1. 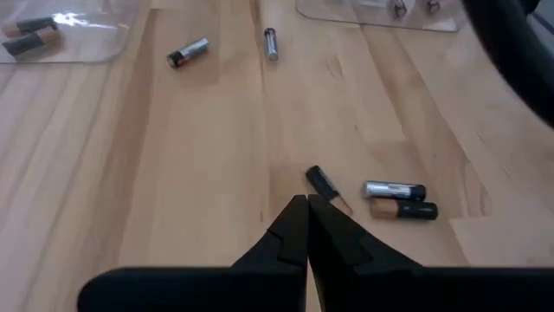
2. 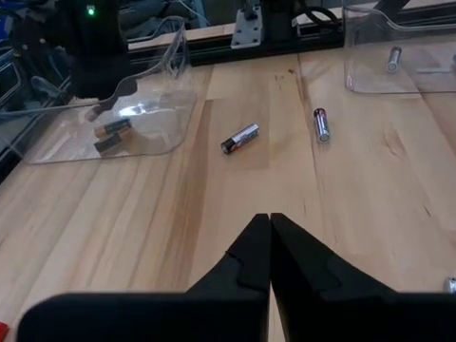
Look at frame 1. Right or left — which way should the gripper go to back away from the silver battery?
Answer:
right
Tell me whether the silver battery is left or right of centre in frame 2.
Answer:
right
